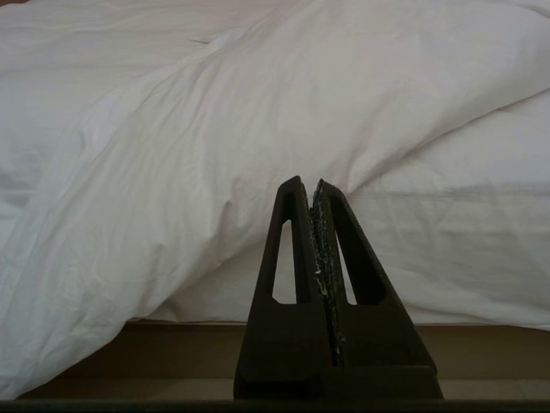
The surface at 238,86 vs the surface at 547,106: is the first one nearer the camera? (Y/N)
Y
